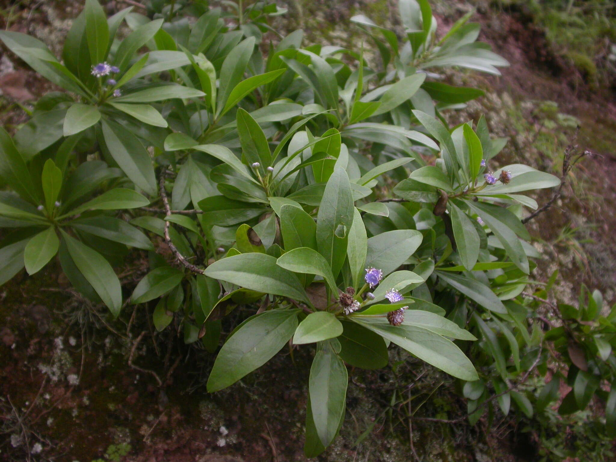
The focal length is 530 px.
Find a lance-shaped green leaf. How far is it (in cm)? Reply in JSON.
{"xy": [427, 347], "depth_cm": 30.7}
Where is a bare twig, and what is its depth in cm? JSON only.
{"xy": [166, 232], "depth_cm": 37.6}
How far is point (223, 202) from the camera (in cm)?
37.0
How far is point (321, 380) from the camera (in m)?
0.312
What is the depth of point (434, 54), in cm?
52.5
